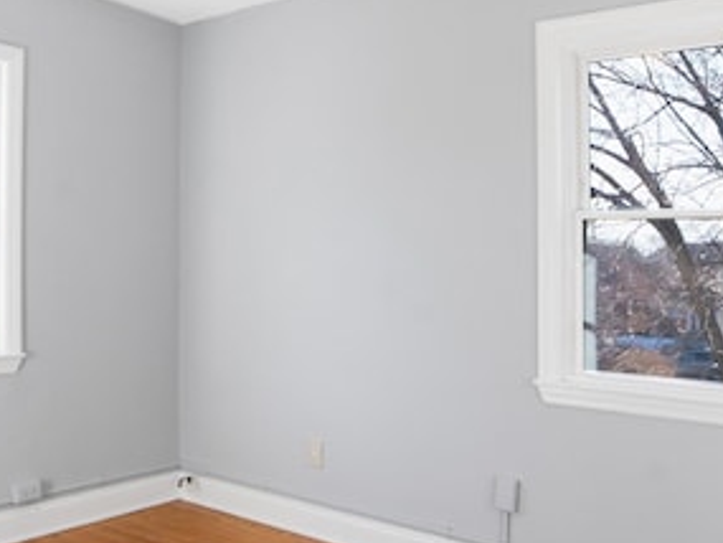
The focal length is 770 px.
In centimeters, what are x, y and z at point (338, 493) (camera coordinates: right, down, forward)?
(-11, 104, 361)

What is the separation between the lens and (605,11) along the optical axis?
9.62ft

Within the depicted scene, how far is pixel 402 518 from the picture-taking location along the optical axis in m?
3.39

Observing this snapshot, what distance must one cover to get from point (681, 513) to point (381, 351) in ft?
4.47

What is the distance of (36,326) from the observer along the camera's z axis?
3.60 metres

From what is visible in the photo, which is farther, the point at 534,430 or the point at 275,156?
the point at 275,156

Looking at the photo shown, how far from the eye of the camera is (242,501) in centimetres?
394

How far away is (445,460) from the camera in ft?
10.7

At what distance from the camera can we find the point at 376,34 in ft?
11.6

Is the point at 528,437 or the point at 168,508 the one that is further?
the point at 168,508

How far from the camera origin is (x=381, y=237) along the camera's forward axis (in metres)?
3.50

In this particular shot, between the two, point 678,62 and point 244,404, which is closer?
point 678,62

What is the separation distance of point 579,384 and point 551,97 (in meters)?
1.11

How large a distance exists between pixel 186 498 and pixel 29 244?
5.26ft

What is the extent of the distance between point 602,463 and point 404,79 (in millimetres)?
1794

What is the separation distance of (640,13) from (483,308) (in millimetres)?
1243

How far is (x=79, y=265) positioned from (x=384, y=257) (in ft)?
5.01

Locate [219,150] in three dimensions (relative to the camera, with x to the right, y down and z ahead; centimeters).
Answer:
(-77, -64, 413)

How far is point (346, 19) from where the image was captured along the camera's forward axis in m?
3.64

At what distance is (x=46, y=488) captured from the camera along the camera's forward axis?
3616 mm

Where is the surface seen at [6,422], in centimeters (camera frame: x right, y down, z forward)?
(-163, 69, 347)
